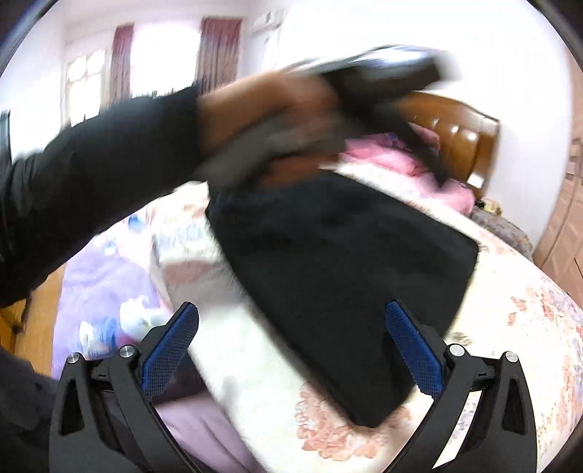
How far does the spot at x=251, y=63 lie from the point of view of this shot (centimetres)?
Somewhere near 302.3 centimetres.
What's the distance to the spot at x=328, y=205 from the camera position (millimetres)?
About 258 millimetres.
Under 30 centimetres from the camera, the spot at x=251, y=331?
Yep
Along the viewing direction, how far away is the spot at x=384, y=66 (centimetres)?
I'd estimate 10.8 centimetres.
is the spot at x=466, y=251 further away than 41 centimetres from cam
Nope
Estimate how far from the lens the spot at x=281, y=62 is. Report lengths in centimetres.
Approximately 250.0 centimetres.
